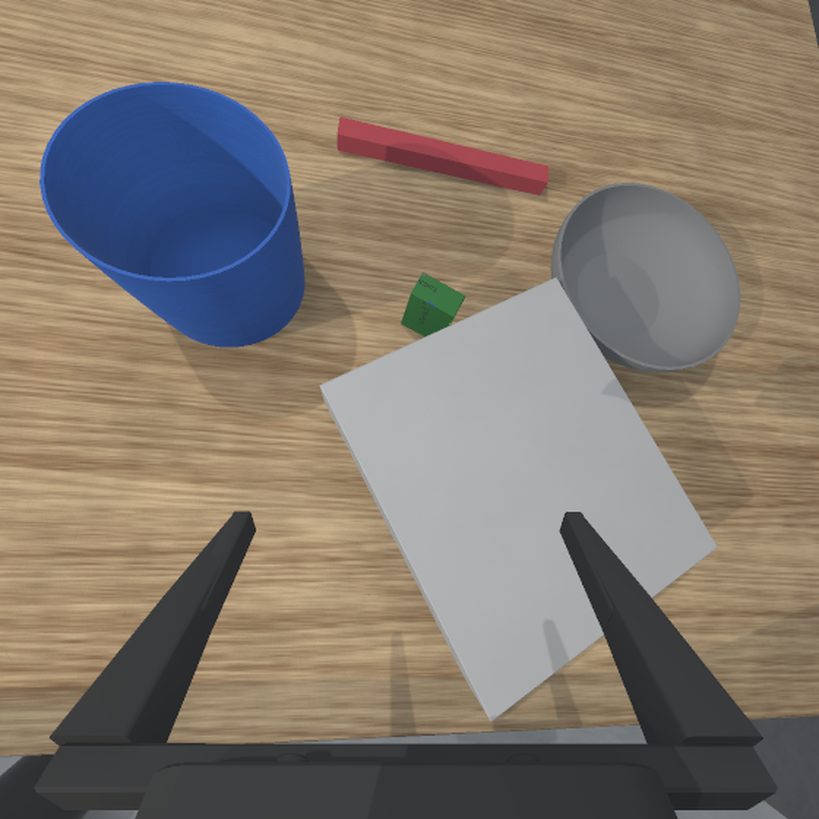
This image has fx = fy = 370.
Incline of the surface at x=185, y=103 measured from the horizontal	90 deg
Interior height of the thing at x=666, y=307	0.040m
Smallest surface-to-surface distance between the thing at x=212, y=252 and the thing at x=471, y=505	0.064m
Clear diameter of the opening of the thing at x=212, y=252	0.117m
